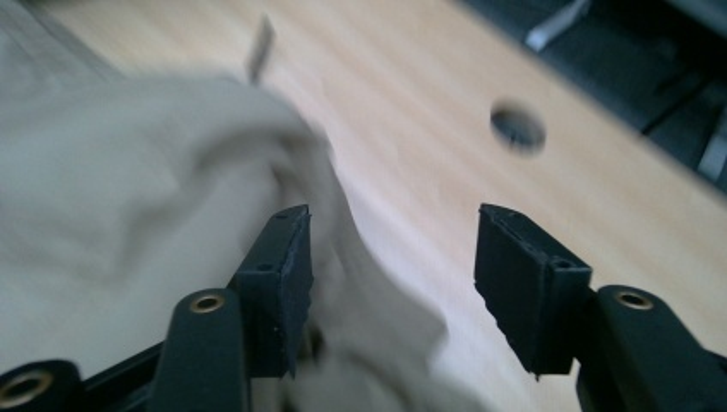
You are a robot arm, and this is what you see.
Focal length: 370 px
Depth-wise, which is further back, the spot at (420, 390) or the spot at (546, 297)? spot at (420, 390)
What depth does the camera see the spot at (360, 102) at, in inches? 11.6
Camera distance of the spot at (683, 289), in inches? 11.1
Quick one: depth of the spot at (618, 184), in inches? 12.7
